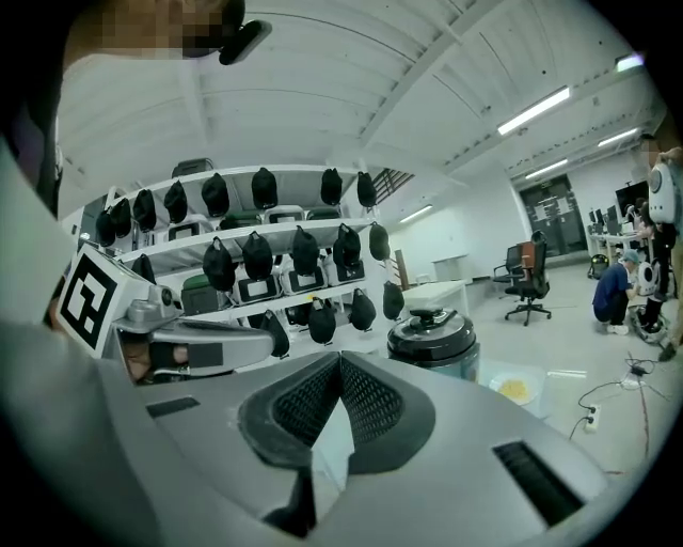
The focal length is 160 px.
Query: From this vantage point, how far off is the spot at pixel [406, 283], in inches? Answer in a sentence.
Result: The estimated depth of the spot at pixel [406, 283] from the camera is 171.7 inches.
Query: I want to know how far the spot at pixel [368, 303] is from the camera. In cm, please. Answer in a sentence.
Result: Seen from the camera, the spot at pixel [368, 303] lies at a depth of 91.8 centimeters.
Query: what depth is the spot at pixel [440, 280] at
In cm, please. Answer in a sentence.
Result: From where the picture was taken, the spot at pixel [440, 280] is about 412.5 centimeters away.
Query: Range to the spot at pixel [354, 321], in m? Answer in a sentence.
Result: The spot at pixel [354, 321] sits 0.951 meters from the camera.
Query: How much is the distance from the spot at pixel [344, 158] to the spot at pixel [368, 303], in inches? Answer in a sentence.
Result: The estimated distance from the spot at pixel [368, 303] to the spot at pixel [344, 158] is 69.1 inches.
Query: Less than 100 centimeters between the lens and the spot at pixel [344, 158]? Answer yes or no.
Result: No
